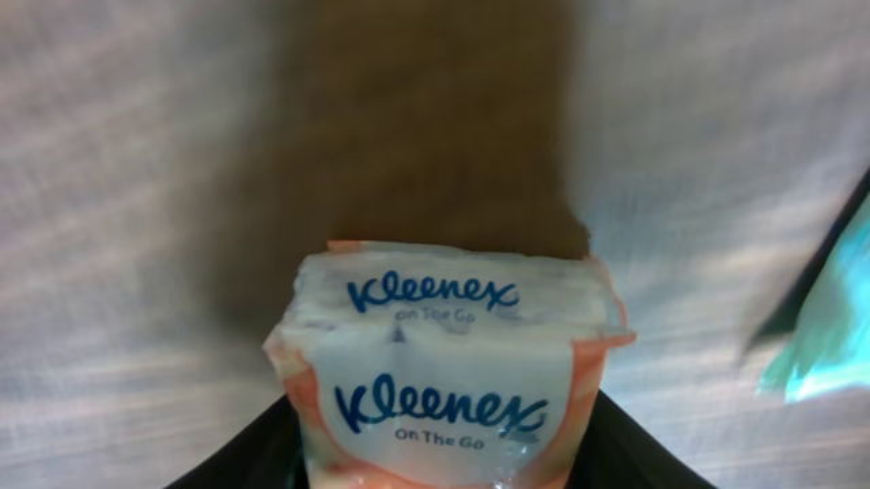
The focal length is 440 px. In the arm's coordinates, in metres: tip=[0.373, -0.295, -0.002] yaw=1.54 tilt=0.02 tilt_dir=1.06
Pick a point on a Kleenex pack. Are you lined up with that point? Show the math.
Kleenex pack: pixel (449, 381)
Going straight down, the gripper lands at: (431, 391)
Error right in the picture ≈ 0.002 m
Error up in the picture ≈ 0.026 m
Picture right, in the arm's axes = (cos(yaw), sin(yaw)) = (cos(1.54), sin(1.54)) = (0.031, 1.000)
Picture up, in the arm's axes = (-sin(yaw), cos(yaw)) = (-1.000, 0.031)
Move = error right · picture right + error up · picture up = 0.002 · (0.031, 1.000) + 0.026 · (-1.000, 0.031) = (-0.026, 0.003) m
Target = tip + move = (0.373, -0.295) + (-0.026, 0.003) = (0.347, -0.292) m
Distance to move = √((-0.026)² + 0.003²) = 0.026 m
Lined up (within 0.02 m)? 0.026 ≥ 0.02, so no
